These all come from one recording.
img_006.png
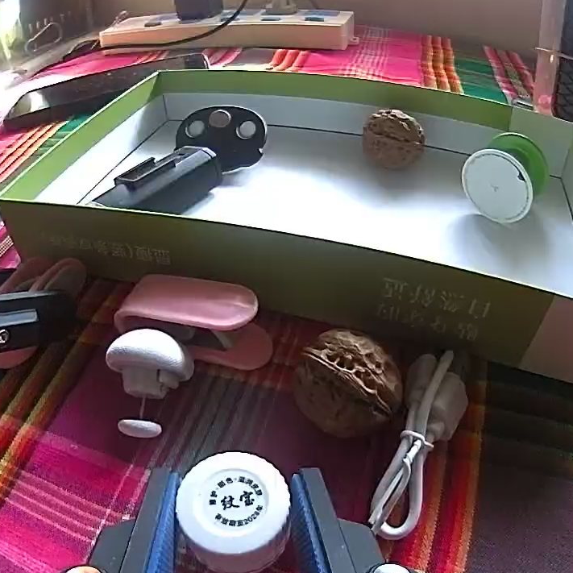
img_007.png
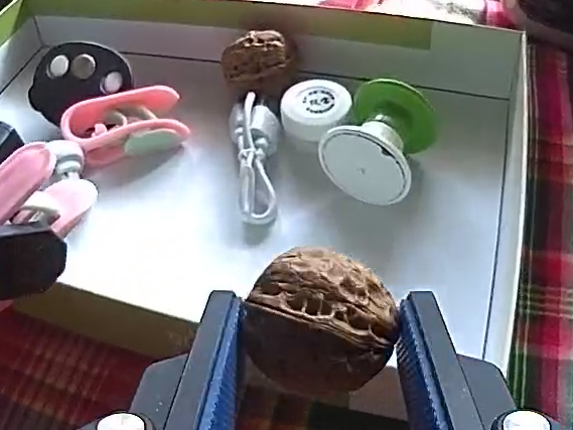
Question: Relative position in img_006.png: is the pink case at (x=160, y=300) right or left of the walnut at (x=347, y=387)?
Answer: Left.

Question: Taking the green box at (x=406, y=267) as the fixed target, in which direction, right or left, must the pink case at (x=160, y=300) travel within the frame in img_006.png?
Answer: Right.

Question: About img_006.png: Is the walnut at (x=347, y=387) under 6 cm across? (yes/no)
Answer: Yes.

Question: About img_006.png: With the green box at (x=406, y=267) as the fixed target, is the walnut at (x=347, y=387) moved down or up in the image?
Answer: Up.

